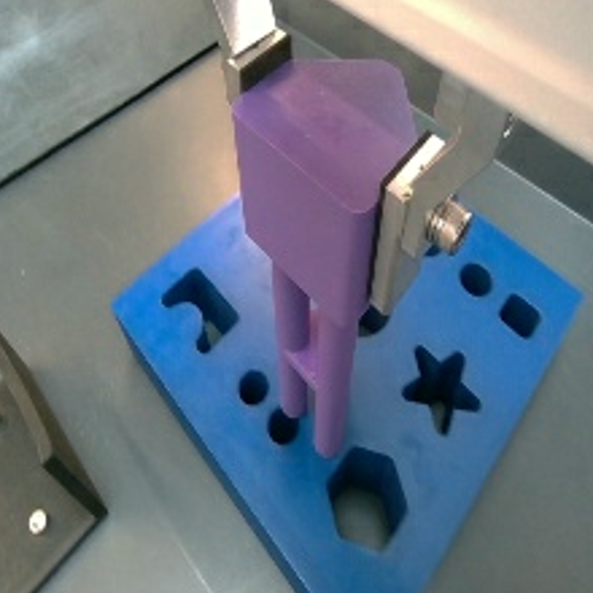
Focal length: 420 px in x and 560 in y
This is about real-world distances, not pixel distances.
The segment joining pixel (76, 335) and pixel (190, 249) has a length of 115 millimetres.
The camera sees pixel (365, 254) at a depth of 122 millimetres.
As far as I can tell, pixel (76, 335) is 341 millimetres from the camera.
From the lens, pixel (190, 249) is about 313 millimetres away.
